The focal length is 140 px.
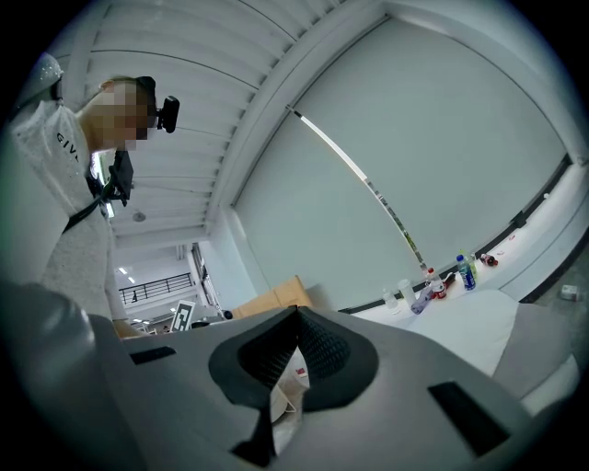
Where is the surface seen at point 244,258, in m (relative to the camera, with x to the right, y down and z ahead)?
(-0.795, 0.358, 2.084)

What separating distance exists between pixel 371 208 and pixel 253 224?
1674 millimetres

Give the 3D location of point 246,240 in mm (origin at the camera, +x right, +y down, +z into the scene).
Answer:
(-833, 73, 2285)

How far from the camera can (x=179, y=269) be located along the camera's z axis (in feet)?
21.066

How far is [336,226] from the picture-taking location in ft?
4.060

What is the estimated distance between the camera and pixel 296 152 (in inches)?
55.59

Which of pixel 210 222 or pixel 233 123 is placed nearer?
pixel 233 123

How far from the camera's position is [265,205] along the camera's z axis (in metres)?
1.864

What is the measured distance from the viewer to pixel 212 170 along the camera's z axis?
6.528 ft

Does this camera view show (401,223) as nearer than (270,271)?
Yes

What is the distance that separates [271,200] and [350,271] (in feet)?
4.238

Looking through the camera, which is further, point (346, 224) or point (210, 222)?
point (210, 222)

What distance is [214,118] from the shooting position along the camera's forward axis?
1.303 metres

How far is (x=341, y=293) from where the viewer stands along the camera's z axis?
50.16 inches

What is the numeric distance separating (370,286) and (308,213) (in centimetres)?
91.8

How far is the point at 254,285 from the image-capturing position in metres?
1.942

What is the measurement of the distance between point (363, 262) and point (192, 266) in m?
8.199

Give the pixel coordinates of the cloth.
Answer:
(282, 391)
